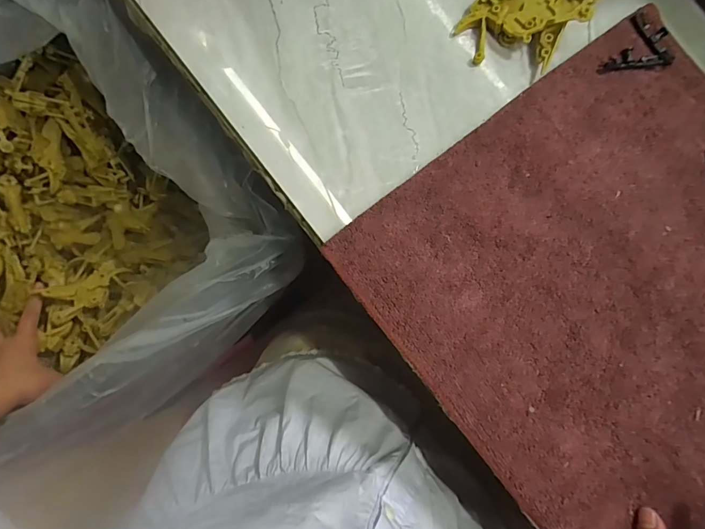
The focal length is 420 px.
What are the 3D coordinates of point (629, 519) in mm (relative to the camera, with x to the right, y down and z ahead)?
(193, 177, 288)

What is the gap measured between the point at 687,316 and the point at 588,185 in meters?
0.12

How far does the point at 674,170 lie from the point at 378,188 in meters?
0.23

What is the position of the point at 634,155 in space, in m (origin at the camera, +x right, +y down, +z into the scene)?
(0.220, -0.085, 0.333)

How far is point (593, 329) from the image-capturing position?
310mm

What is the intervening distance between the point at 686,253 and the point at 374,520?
311 mm

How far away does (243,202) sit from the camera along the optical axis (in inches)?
15.85

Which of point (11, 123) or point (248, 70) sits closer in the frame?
point (248, 70)

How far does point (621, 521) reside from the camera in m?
0.29

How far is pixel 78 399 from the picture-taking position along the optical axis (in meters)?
0.37

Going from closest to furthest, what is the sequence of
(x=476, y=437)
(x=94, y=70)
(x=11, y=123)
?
(x=476, y=437), (x=94, y=70), (x=11, y=123)

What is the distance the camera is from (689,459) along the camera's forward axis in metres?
0.30

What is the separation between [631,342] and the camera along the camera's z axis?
311 millimetres

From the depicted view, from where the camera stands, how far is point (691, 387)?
306mm

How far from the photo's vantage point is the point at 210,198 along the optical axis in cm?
41.7

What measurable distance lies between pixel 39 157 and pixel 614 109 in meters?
0.62

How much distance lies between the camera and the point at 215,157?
395 millimetres

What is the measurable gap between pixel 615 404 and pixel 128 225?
549mm

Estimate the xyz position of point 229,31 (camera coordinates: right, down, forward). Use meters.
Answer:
(-0.095, -0.180, 0.328)

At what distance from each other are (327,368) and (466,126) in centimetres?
26.9

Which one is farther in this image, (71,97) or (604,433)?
(71,97)

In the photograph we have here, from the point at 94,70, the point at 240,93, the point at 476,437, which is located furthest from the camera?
the point at 94,70

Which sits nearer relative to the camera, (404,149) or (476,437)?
(476,437)
